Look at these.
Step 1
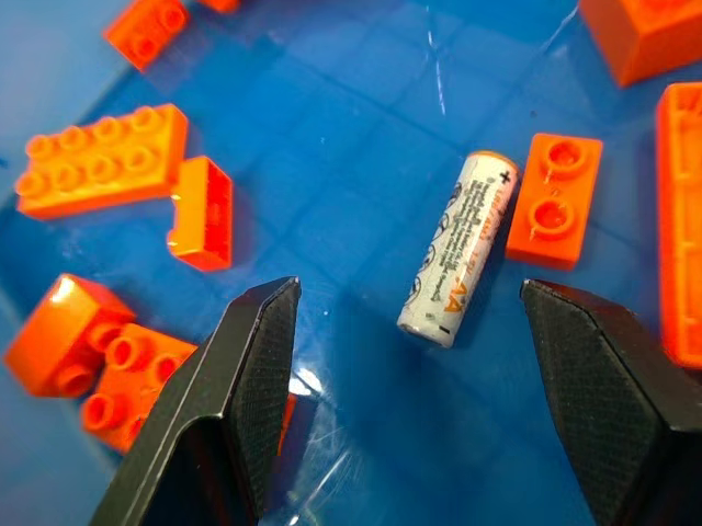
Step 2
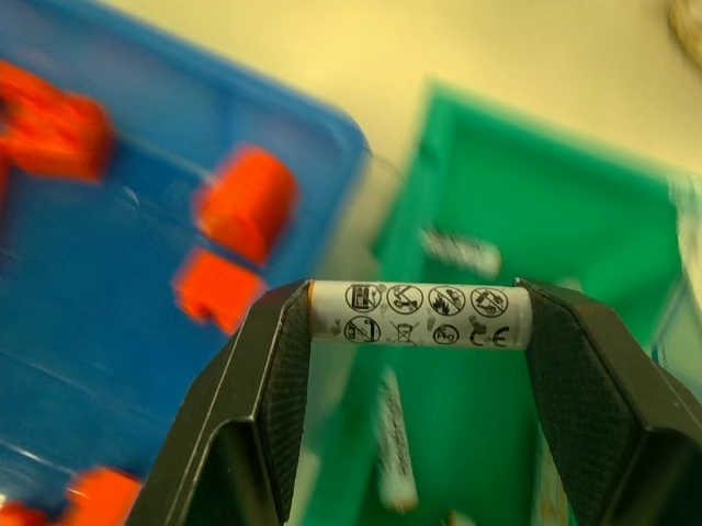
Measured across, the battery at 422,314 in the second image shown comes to 1.3 cm.
